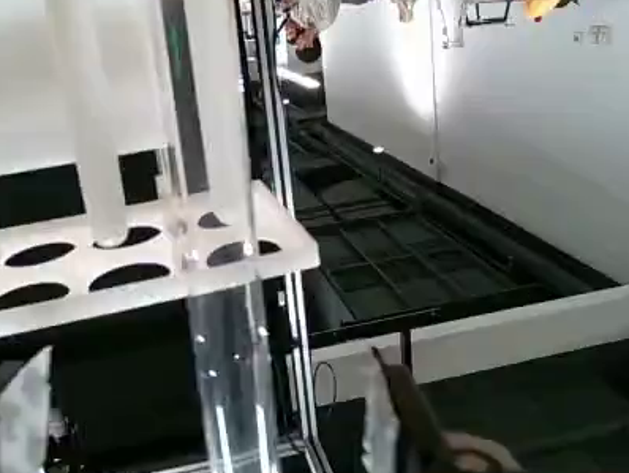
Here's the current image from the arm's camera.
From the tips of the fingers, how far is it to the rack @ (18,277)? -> 6.5 cm
